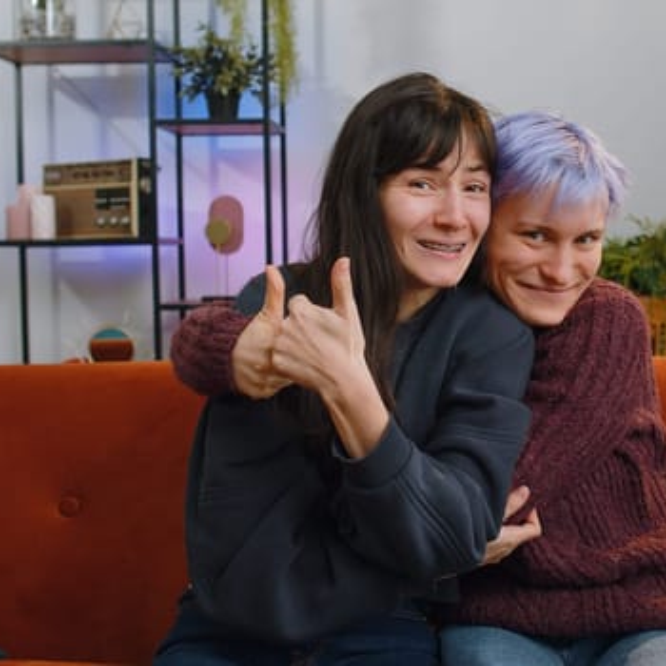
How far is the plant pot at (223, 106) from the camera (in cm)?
411.7
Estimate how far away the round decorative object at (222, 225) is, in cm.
434.4
